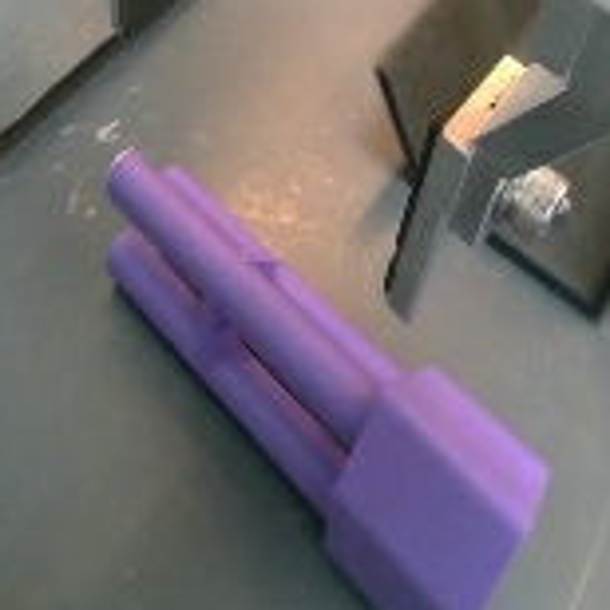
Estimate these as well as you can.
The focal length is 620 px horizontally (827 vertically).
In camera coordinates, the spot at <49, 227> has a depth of 24cm.
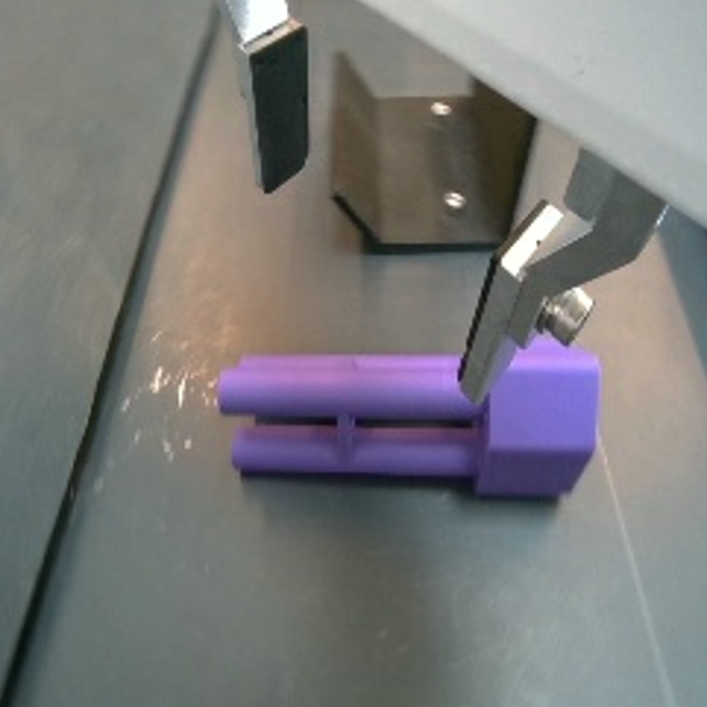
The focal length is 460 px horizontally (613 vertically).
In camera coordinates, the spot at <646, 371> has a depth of 24cm.
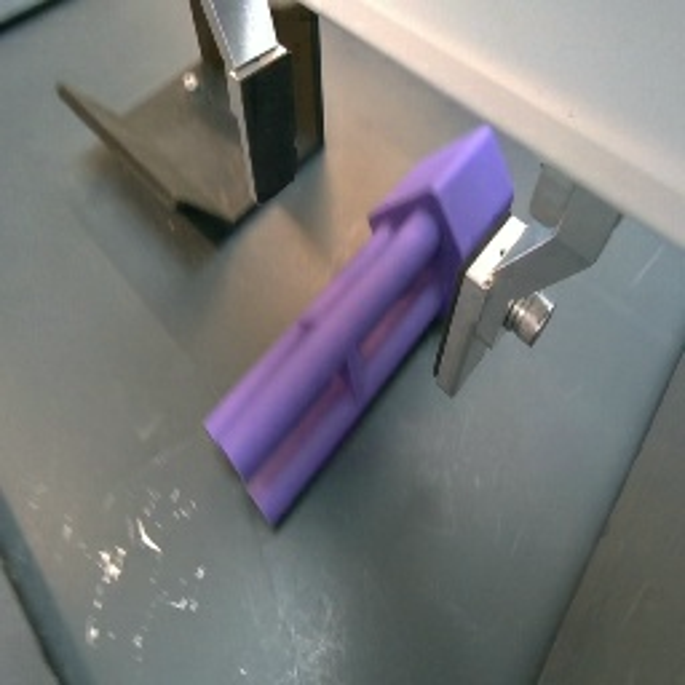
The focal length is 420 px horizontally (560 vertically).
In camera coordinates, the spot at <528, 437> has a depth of 18cm.
